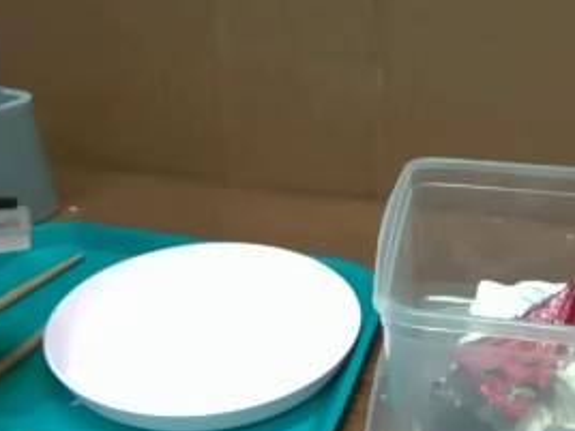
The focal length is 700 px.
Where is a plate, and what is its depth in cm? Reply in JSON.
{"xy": [202, 335], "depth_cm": 42.9}
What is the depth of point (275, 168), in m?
0.662
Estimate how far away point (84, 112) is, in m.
0.689
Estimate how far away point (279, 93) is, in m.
0.627
